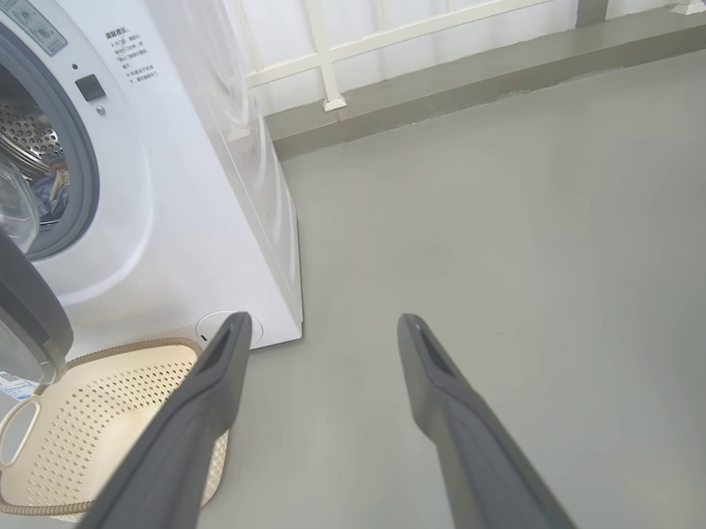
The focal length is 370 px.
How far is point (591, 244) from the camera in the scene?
70.9 cm

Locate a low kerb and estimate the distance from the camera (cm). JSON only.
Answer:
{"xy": [436, 76], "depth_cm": 132.1}

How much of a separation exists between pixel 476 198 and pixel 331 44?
0.748 meters

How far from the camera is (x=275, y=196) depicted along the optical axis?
2.350 ft

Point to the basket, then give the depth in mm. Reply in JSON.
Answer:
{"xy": [96, 414], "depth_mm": 575}

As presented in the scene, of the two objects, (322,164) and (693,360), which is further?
(322,164)

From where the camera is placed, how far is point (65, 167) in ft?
1.838

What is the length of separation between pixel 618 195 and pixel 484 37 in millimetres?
867

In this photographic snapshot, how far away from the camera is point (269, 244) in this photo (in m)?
0.558

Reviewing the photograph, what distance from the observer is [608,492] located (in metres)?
0.417

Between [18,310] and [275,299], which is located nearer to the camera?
[18,310]

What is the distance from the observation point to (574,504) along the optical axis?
1.349 ft

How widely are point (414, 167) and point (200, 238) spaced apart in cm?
71.2

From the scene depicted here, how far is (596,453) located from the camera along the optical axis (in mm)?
449

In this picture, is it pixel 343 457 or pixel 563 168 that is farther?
pixel 563 168

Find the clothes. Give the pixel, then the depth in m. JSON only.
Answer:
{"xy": [51, 195], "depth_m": 0.557}

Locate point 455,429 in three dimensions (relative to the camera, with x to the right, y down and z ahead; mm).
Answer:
(21, 34, 75)

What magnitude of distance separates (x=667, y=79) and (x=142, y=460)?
150.5 cm

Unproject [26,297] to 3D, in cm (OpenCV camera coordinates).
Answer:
(-24.2, 2.4, 24.6)

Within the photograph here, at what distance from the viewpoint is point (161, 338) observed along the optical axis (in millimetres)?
532
